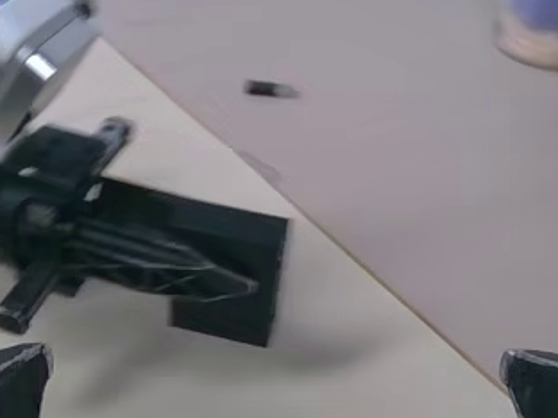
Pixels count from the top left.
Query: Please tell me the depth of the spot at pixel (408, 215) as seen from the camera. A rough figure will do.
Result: 41 centimetres.
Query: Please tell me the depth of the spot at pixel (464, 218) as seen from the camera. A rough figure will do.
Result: 41 centimetres.
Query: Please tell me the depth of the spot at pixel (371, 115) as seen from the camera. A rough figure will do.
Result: 50 centimetres.
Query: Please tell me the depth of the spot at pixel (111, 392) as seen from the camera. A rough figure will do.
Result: 28 centimetres.
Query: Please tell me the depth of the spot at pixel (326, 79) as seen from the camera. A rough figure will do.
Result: 54 centimetres.
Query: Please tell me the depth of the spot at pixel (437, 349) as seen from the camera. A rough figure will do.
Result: 32 centimetres.
